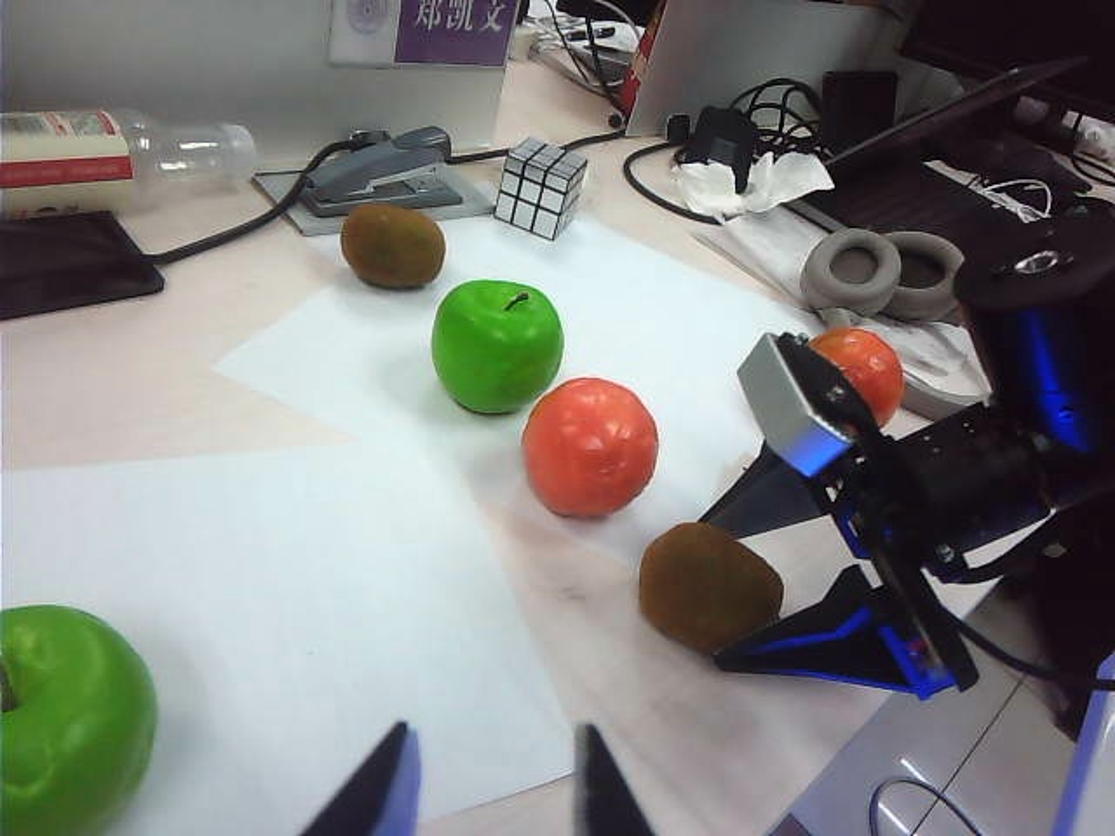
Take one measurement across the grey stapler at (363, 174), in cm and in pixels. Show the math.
Real size ≈ 11.4 cm
Endpoints: (308, 181), (443, 165)
Apparent size = √((443 - 308)² + (181 - 165)²) = 136 px
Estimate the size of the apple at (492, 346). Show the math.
Real size ≈ 7.8 cm
Endpoints: (432, 346), (563, 346)
Apparent size = 563 - 432 = 131 px
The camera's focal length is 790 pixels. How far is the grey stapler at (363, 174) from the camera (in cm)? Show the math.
Distance from the camera = focal length × real size / apparent size = 790 × 11.4 / 136 = 66.2 cm
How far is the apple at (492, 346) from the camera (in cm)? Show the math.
Distance from the camera = focal length × real size / apparent size = 790 × 7.8 / 131 = 47.0 cm
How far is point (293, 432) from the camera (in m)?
0.439
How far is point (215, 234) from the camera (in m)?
0.556
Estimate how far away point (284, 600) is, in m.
0.360
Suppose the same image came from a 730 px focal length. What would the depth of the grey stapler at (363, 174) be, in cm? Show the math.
Distance from the camera = focal length × real size / apparent size = 730 × 11.4 / 136 = 61.2 cm
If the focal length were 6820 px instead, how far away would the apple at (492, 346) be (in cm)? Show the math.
Distance from the camera = focal length × real size / apparent size = 6820 × 7.8 / 131 = 406.1 cm
